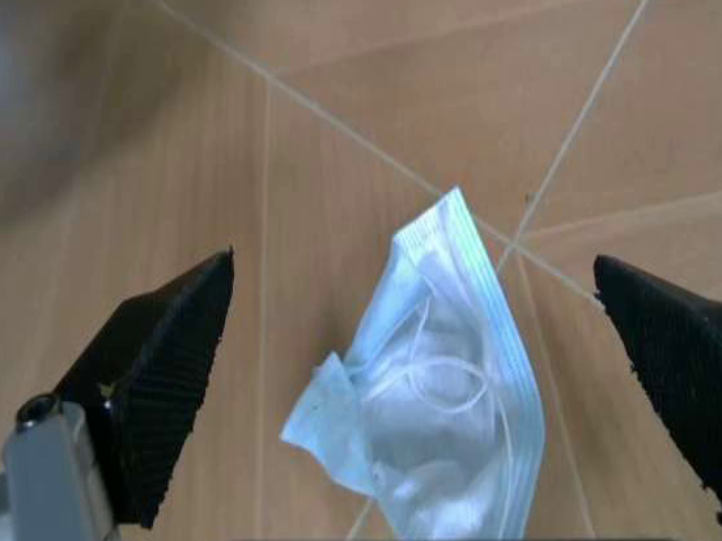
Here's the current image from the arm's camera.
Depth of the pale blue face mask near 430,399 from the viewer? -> 20.7 centimetres.
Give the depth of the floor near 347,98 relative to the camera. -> 30.5 centimetres.
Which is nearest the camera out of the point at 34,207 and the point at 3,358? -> The point at 3,358.
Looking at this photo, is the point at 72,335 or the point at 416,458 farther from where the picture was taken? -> The point at 72,335.
